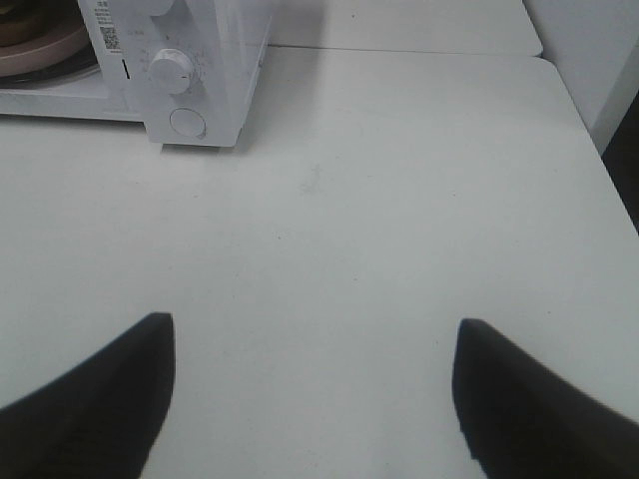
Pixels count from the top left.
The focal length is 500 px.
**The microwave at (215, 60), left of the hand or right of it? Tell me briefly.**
Should be left.

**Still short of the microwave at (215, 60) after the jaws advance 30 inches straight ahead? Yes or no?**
no

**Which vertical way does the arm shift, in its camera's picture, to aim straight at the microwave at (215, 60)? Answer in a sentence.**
It's up.

